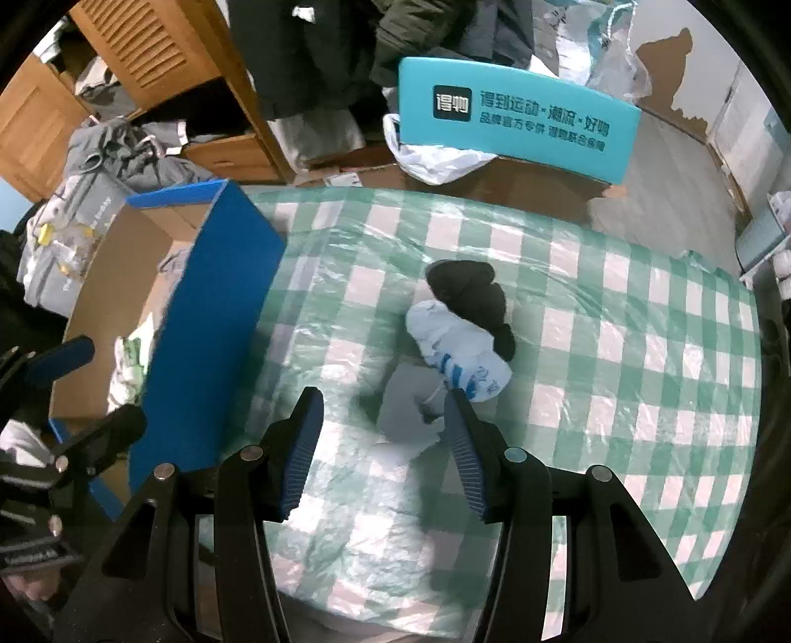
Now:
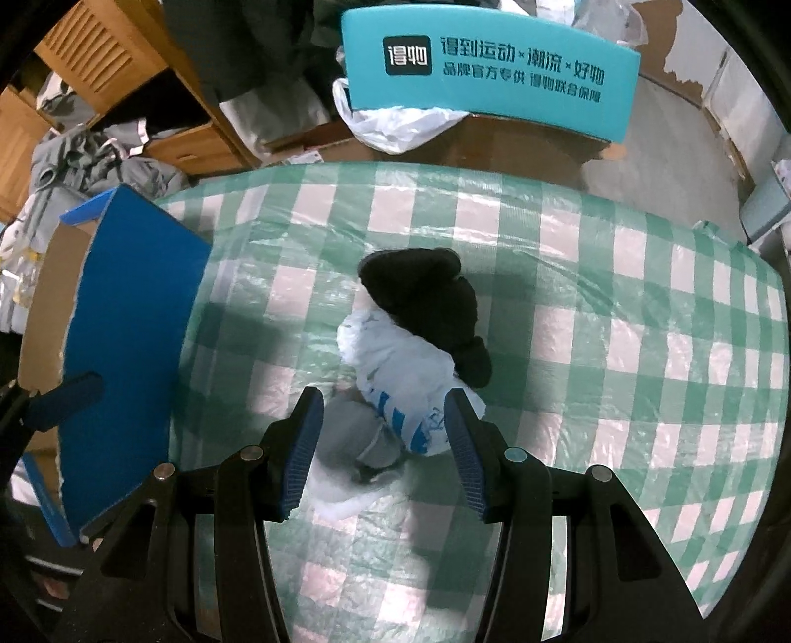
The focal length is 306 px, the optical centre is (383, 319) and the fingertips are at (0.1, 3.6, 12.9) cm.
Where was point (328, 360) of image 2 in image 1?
[393, 339]
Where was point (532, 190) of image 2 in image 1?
[546, 224]
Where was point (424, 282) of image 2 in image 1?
[472, 283]
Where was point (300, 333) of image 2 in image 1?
[371, 318]
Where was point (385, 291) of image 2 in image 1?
[445, 287]
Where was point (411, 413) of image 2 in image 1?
[466, 369]
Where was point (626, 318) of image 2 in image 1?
[612, 321]
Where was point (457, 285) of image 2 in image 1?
[493, 287]
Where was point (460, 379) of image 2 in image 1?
[495, 352]
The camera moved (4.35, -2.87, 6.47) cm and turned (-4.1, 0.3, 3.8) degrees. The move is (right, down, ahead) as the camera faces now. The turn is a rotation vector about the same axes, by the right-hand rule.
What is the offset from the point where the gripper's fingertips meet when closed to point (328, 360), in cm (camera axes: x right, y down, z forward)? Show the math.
Match in image 1: (393, 339)
Lens distortion: small
With the camera's turn undone = (393, 339) rotated by (4.1, -0.3, -3.8) degrees = (392, 316)
Parallax in x = 392 − 328 = 64 px
Pixels from centre = 392 − 383 = 9 px
Depth = (focal length × move right − pixels from centre × move ahead) ÷ parallax = (306 × 4.35 − 9 × 6.47) ÷ 64 = (1331.1 − 58.23) ÷ 64 = 1272.87 ÷ 64 = 19.9 cm
Right of the camera = (x − centre x) × depth ÷ focal length = (328 − 383) × 19.9 ÷ 306 = -3.6 cm
Down from the camera = (y − centre y) × depth ÷ focal length = (360 − 319) × 19.9 ÷ 306 = 2.7 cm
From the fingertips = (right, down, depth) − fingertips = (-3.6, 2.7, 19.9) − (0.1, 3.6, 12.9) = (-3.7, -0.9, 7.0) cm
Is that point where the fingertips would close? no
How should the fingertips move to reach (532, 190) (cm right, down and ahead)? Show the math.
Match in image 1: (546, 224)
Lens distortion: too large to triangulate
Depth ≈ 18.1 cm
Right of the camera ≈ 10.4 cm
Down from the camera ≈ -9.0 cm
From the fingertips = (right, down, depth) − fingertips = (10.4, -9.0, 18.1) − (0.1, 3.6, 12.9) = (10.3, -12.6, 5.2) cm
Is that point where the fingertips would close? no
